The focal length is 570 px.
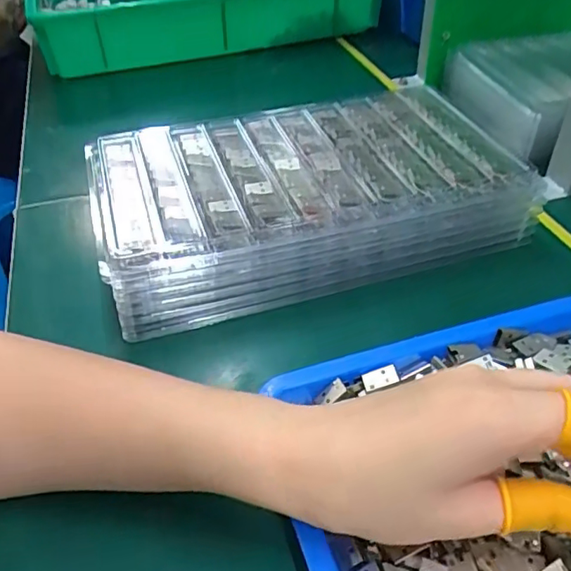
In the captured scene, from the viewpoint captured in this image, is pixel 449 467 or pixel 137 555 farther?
pixel 137 555

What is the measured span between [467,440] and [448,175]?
0.799 feet

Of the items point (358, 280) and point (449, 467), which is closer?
point (449, 467)

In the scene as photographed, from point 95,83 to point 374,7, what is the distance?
0.362 m

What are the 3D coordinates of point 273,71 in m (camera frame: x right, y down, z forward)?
(-0.015, -0.279, 0.737)

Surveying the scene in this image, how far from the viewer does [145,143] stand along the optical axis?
437 mm

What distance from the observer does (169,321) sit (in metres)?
0.354

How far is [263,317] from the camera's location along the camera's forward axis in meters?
0.374

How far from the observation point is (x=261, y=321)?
14.77 inches

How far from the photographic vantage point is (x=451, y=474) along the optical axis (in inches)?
7.58

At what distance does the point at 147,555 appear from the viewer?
259 millimetres

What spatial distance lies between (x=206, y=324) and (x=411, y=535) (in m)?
0.198

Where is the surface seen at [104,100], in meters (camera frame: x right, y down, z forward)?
(-0.238, -0.243, 0.743)

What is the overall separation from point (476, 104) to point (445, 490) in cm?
50.0

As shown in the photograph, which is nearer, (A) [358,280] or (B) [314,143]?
(A) [358,280]

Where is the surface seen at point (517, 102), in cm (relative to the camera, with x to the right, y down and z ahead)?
(25.1, -19.8, 61.0)

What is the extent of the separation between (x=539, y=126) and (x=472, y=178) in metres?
0.134

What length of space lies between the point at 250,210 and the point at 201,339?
0.296 feet

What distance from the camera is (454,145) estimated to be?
0.417m

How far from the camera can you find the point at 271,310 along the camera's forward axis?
374 mm

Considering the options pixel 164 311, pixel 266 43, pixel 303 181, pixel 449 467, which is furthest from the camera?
pixel 266 43

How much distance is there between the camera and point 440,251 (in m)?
0.387

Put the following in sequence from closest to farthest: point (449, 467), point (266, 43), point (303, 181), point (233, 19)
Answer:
point (449, 467)
point (303, 181)
point (233, 19)
point (266, 43)
